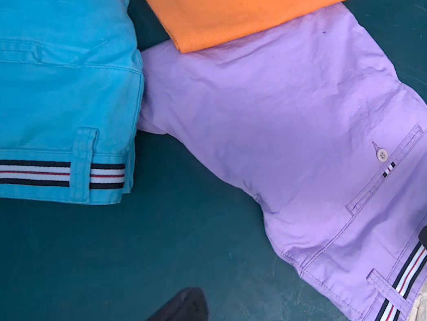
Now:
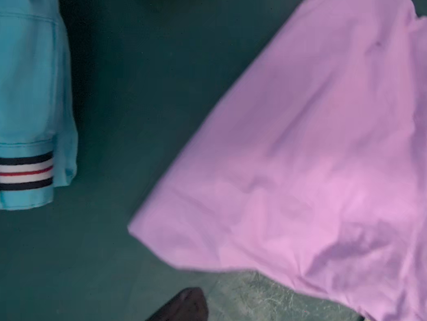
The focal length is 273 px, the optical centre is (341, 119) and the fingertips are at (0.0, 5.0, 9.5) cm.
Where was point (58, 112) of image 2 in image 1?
[134, 134]
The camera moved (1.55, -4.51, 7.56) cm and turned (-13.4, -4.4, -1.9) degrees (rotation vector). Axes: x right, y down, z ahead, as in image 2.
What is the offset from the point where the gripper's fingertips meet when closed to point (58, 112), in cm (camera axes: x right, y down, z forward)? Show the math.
Match in image 1: (134, 134)
Lens distortion: small
Without the rotation = (134, 134) rotated by (13.4, 4.4, 1.9) degrees = (163, 64)
Disparity in x = 163 − 58 = 105 px
Pixels from centre = 163 − 341 = -178 px
Depth = (focal length × move right − pixels from centre × move ahead) ÷ disparity = (273 × 1.55 − (-178) × 7.56) ÷ 105 = (423.15 − (-1345.68)) ÷ 105 = 1768.83 ÷ 105 = 16.8 cm
Right of the camera = (x − centre x) × depth ÷ focal length = (58 − 341) × 16.8 ÷ 273 = -17.4 cm
Down from the camera = (y − centre y) × depth ÷ focal length = (112 − 119) × 16.8 ÷ 273 = -0.4 cm
Offset = (right, down, depth) − fingertips = (-17.4, -0.4, 16.8) − (0.0, 5.0, 9.5) = (-17.4, -5.4, 7.3) cm
Between the fingers? no
